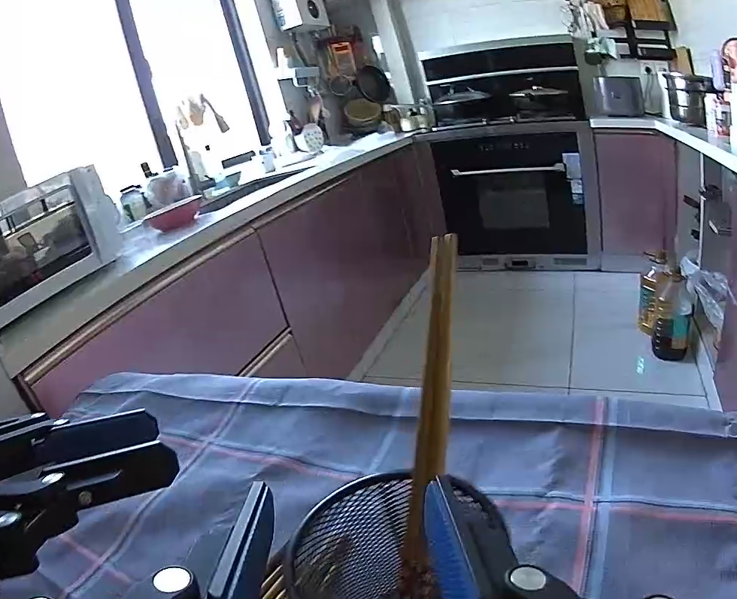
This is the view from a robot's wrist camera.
Question: Report the depth value at pixel (406, 26). Roughly is fine.
Answer: 2.5 m

Question: What's the distance between pixel (112, 430) and pixel (507, 52)? Roughly is fine.
Answer: 2.7 m

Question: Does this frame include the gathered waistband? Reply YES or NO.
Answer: NO

Question: If I'm looking through this camera, how far away is the black built-in oven? Roughly is fine.
Answer: 2.2 m

Question: Along the viewing direction, how far away is the blue-grey tablecloth at (681, 500)? Roughly is fine.
Answer: 0.2 m

